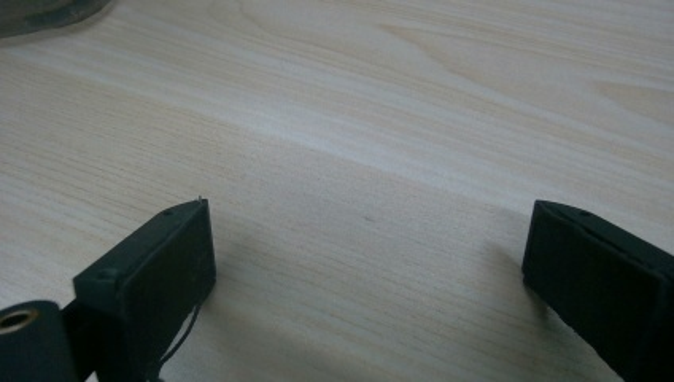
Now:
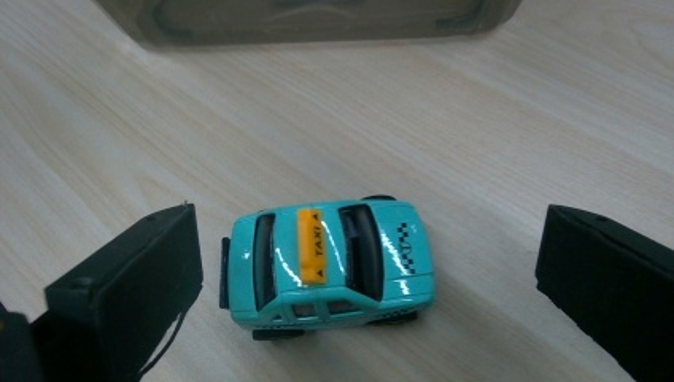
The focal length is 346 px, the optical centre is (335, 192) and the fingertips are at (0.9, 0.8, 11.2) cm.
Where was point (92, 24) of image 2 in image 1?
out of view
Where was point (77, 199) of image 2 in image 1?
out of view
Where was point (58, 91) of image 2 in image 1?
out of view
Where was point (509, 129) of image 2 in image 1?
[86, 116]
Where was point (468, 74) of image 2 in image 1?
[56, 67]
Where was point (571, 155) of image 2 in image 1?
[147, 129]
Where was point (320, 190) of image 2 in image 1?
out of view
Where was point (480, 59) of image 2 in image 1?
[76, 51]
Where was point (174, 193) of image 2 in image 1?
out of view
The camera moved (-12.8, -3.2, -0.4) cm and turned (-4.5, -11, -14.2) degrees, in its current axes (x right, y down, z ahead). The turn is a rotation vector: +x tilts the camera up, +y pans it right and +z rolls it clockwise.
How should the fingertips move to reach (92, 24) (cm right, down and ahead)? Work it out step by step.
In image 1: out of view, so can't triangulate
Estimated depth ≈ 18.8 cm
Right of the camera = (x - centre x) * depth / focal length = (92 - 335) * 18.8 / 346 = -13.2 cm
Down from the camera = (y - centre y) * depth / focal length = (24 - 192) * 18.8 / 346 = -9.1 cm
Offset = (right, down, depth) - fingertips = (-13.2, -9.1, 18.8) - (0.9, 0.8, 11.2) = (-14.1, -9.9, 7.6) cm
Between the fingers? no
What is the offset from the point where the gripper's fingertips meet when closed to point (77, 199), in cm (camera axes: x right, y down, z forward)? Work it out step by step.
In image 1: out of view, so can't triangulate
Estimated depth ≈ 14.4 cm
Right of the camera ≈ -10.9 cm
Down from the camera ≈ 0.3 cm
Offset = (right, down, depth) - fingertips = (-10.9, 0.3, 14.4) - (0.9, 0.8, 11.2) = (-11.8, -0.5, 3.2) cm
Between the fingers? no
